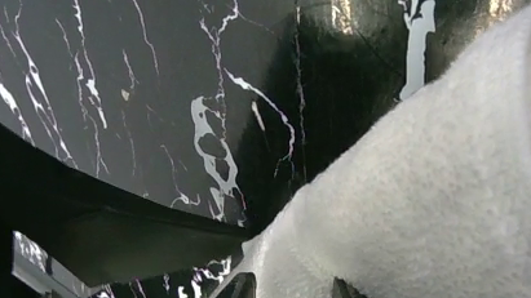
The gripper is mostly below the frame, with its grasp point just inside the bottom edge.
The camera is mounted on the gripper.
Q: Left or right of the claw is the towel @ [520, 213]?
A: right
